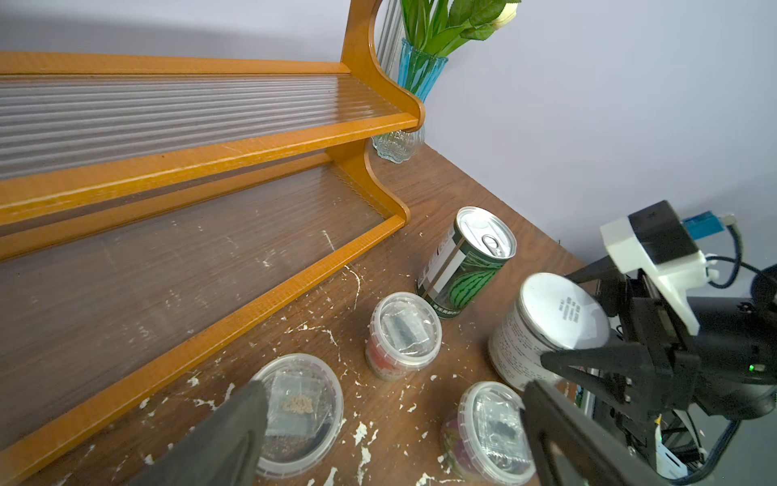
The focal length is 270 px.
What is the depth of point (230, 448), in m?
0.081
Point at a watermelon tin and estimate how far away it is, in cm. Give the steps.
Location: (476, 248)
Edge pixels: (441, 242), (486, 283)
Size in the image = √((486 - 441)² + (283 - 242)²) = 61 px
Physical size ≈ 6.5 cm
Distance from the camera = focal length × physical size / size in the image = 270 × 6.5 / 61 = 28.8 cm
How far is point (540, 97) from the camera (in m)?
0.567
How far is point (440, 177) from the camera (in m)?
0.598
